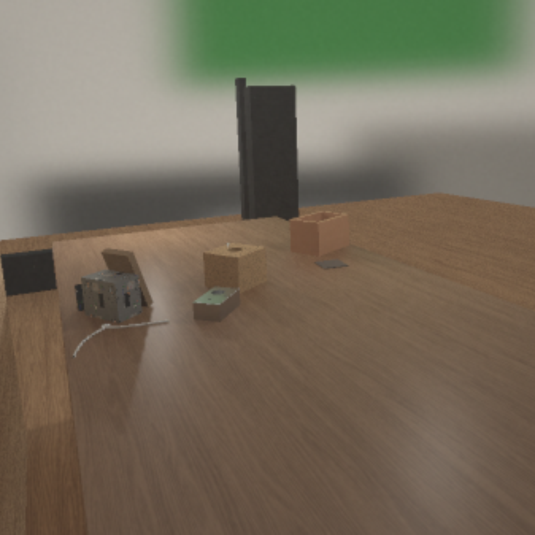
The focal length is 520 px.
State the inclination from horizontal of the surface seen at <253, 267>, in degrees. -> 90
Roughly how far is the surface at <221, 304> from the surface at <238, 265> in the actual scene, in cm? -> 15.2
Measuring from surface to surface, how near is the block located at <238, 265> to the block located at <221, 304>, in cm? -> 6.0
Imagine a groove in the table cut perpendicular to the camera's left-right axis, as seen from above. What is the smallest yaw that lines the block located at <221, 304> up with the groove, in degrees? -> 20
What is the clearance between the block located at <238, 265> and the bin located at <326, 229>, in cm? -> 23.6
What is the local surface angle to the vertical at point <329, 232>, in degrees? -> 0
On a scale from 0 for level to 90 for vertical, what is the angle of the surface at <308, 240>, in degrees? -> 90
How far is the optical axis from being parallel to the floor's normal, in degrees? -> 74
